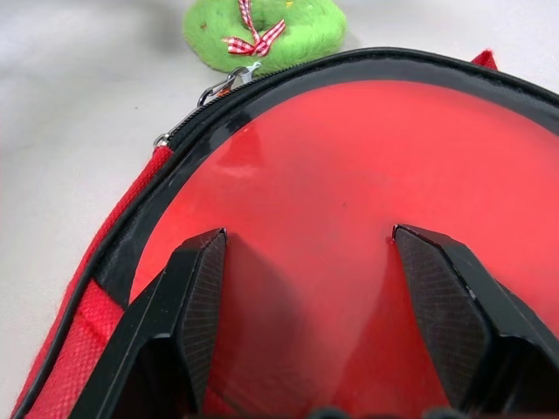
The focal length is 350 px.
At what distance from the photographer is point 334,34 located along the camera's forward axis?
0.168 meters

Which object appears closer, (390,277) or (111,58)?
(390,277)

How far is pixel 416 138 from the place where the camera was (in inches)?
5.01

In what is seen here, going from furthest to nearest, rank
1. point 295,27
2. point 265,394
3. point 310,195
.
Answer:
point 295,27 → point 310,195 → point 265,394

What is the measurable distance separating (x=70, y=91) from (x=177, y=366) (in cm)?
17.2

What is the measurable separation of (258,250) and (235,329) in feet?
0.078

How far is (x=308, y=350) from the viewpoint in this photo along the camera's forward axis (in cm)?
9.0

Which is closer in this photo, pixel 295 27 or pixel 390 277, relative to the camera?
pixel 390 277

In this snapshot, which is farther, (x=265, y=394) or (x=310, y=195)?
(x=310, y=195)

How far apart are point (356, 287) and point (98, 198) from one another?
10.8cm

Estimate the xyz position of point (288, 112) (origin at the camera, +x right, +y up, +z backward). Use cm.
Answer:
(0.5, 3.7, -13.3)

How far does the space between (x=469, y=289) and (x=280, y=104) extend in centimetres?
9.6

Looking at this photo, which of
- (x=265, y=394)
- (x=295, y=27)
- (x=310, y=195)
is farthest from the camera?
(x=295, y=27)

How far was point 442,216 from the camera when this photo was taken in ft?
0.360

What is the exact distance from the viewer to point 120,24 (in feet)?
0.677

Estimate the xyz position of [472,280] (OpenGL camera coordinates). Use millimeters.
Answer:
(38, -14, -67)

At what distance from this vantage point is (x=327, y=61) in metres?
0.148

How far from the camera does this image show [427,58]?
0.492ft

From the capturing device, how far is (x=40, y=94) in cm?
17.7

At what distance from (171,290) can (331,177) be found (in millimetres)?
69

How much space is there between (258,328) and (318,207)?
42 mm

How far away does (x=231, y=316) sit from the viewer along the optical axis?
0.094 metres

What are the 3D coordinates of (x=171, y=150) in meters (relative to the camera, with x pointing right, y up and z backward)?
(-0.036, 0.020, -0.119)
